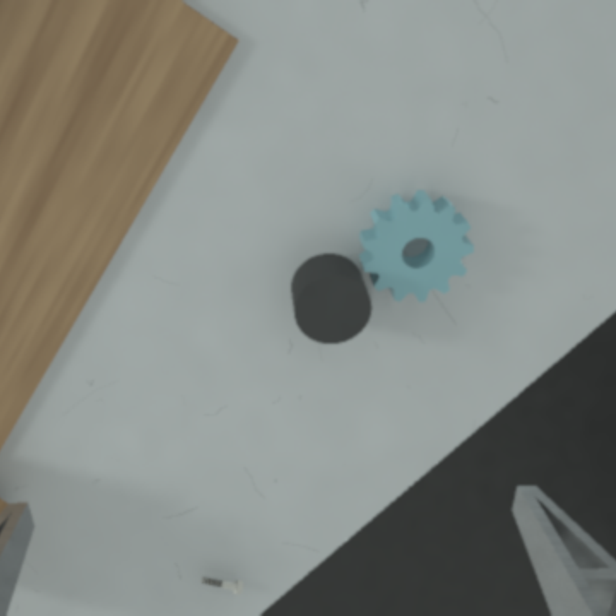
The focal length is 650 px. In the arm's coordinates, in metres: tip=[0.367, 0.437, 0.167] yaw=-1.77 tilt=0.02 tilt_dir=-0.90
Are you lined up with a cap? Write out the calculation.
Cap: pixel (331, 298)
Going straight down, the gripper lands at: (262, 262)
Offset right in the picture ~ 0.020 m
Offset up in the picture ~ -0.005 m
Picture right, in the arm's axes = (cos(yaw), sin(yaw)) = (cos(-1.77), sin(-1.77)) = (-0.198, -0.980)
Picture up, in the arm's axes = (-sin(yaw), cos(yaw)) = (0.980, -0.198)
Move = offset right * picture right + offset up * picture up = 0.020 * (-0.198, -0.980) + (-0.005) * (0.980, -0.198) = (-0.009, -0.019) m
Target = tip + move = (0.367, 0.437) + (-0.009, -0.019) = (0.358, 0.418) m
Distance to move = sqrt((-0.009)**2 + (-0.019)**2) = 0.021 m
Lined up (within 0.02 m)? 0.021 >= 0.02, so no
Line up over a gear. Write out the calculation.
Gear: pixel (423, 264)
Going straight down, the gripper lands at: (262, 262)
Offset right in the picture ~ 0.052 m
Offset up in the picture ~ 0.000 m
Picture right, in the arm's axes = (cos(yaw), sin(yaw)) = (cos(-1.77), sin(-1.77)) = (-0.198, -0.980)
Picture up, in the arm's axes = (-sin(yaw), cos(yaw)) = (0.980, -0.198)
Move = offset right * picture right + offset up * picture up = 0.052 * (-0.198, -0.980) + 0.000 * (0.980, -0.198) = (-0.010, -0.051) m
Target = tip + move = (0.367, 0.437) + (-0.010, -0.051) = (0.357, 0.386) m
Distance to move = sqrt((-0.010)**2 + (-0.051)**2) = 0.052 m
Lined up to begin with (within 0.02 m)? 0.052 >= 0.02, so no
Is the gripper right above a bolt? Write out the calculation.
Bolt: pixel (225, 584)
Going straight down, the gripper lands at: (262, 262)
Offset right in the picture ~ -0.022 m
Offset up in the picture ~ -0.152 m
Picture right, in the arm's axes = (cos(yaw), sin(yaw)) = (cos(-1.77), sin(-1.77)) = (-0.198, -0.980)
Picture up, in the arm's axes = (-sin(yaw), cos(yaw)) = (0.980, -0.198)
Move = offset right * picture right + offset up * picture up = -0.022 * (-0.198, -0.980) + (-0.152) * (0.980, -0.198) = (-0.145, 0.052) m
Target = tip + move = (0.367, 0.437) + (-0.145, 0.052) = (0.222, 0.489) m
Distance to move = sqrt((-0.145)**2 + 0.052**2) = 0.154 m
Lined up (within 0.02 m)? 0.154 >= 0.02, so no
